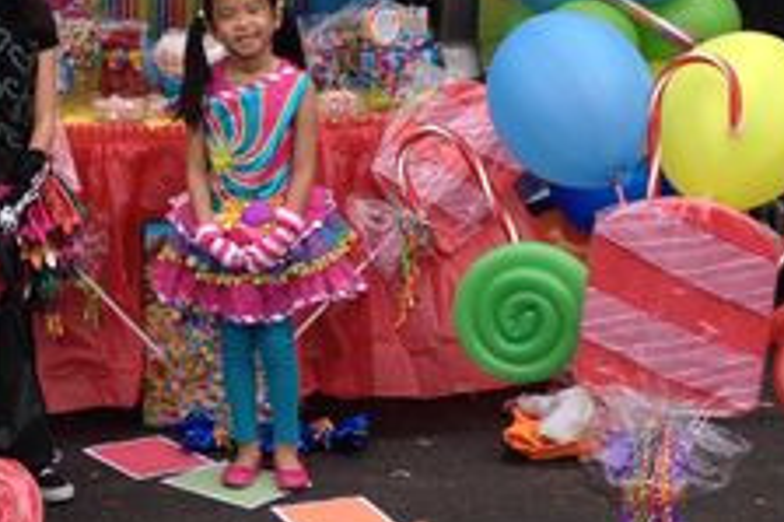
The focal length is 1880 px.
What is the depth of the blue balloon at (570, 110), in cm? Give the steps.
Opposite edges: (570, 8), (570, 189)
True size ~ 31.9 cm
Size in pixels = 189 - 8 = 181 px
Depth = focal length * true size / size in pixels = 1880 * 31.9 / 181 = 331.3 cm
